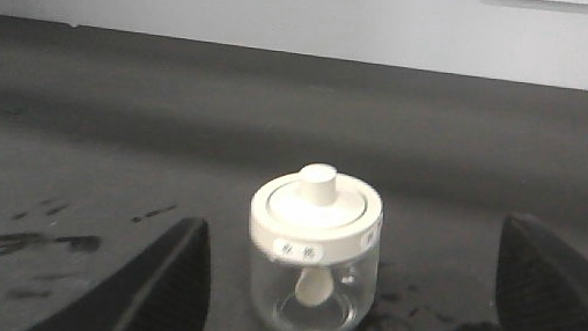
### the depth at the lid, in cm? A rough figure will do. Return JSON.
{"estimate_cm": 34}

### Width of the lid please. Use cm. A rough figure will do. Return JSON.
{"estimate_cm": 8}

